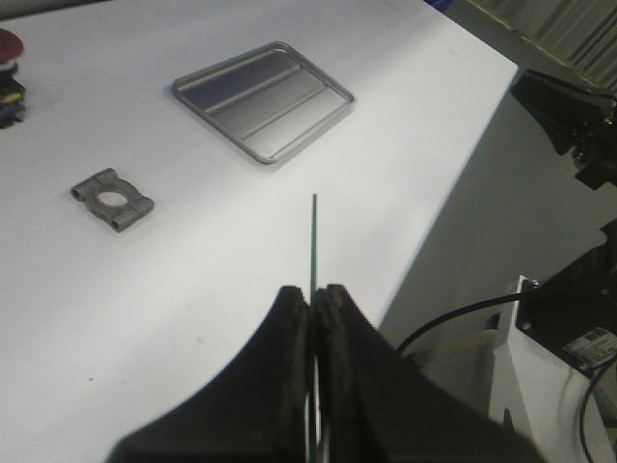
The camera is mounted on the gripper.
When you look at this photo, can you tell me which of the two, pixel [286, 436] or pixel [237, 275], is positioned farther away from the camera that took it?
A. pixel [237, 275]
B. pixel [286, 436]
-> A
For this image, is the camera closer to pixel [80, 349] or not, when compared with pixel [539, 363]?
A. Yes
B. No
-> A
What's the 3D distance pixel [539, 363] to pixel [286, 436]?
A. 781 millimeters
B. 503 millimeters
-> B
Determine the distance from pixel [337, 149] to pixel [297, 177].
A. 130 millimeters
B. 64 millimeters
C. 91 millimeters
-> C
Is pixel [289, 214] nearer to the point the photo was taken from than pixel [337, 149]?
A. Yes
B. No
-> A
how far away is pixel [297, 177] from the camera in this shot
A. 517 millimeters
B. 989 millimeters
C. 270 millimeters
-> A
